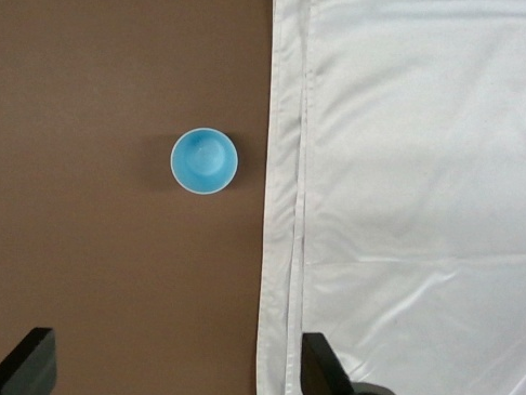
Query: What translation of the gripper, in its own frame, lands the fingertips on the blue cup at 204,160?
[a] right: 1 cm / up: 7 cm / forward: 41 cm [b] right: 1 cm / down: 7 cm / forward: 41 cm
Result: [a]
